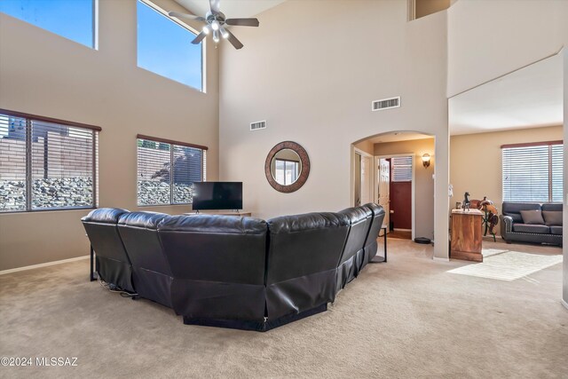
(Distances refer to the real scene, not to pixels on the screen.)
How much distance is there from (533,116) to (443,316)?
5094mm

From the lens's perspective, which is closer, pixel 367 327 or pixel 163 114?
pixel 367 327

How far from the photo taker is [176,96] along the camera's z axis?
6.05 m

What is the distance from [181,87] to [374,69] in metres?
4.18

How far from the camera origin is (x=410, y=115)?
4.67 metres

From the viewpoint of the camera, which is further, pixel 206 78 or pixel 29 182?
pixel 206 78

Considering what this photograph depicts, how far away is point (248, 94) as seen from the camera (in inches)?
260

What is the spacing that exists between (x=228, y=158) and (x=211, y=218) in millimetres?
5000

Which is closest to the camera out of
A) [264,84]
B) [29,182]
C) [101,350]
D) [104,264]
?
[101,350]

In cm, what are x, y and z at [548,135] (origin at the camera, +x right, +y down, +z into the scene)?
(589, -121, 600)

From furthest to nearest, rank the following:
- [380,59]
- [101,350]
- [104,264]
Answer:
[380,59]
[104,264]
[101,350]

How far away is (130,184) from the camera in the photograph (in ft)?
17.1

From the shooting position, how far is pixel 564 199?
108 inches

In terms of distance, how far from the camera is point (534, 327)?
2.29 m

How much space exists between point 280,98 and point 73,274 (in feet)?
16.1

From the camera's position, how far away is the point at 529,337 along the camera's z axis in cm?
212

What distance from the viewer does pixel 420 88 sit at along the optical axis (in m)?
4.59

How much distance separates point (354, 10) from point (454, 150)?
424 cm

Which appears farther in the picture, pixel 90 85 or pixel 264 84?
pixel 264 84

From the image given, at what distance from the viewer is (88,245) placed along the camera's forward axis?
15.3 ft

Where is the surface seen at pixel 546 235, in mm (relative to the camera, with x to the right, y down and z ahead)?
(5297, 932, 5434)

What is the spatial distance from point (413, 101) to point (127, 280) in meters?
4.96

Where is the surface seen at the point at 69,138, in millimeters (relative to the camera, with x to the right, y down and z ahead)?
(-3520, -831, 4418)
